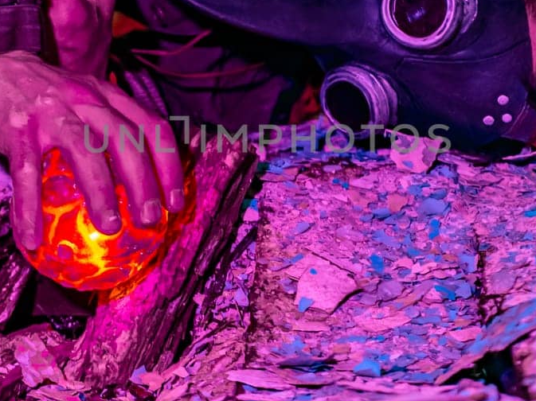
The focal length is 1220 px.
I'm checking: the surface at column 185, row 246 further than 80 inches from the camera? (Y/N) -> N
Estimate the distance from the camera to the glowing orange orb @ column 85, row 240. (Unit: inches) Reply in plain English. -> That's 30.2 inches.
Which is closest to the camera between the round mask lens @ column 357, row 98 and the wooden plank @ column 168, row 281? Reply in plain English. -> Looks like the wooden plank.
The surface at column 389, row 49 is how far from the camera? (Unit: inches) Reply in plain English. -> Estimated at 38.0 inches.
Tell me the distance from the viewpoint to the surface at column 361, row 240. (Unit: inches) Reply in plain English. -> About 34.5 inches from the camera.
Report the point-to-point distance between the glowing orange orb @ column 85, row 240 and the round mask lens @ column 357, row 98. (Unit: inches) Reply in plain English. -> It's about 12.0 inches.
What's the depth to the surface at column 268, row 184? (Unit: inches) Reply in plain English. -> The depth is 37.0 inches.
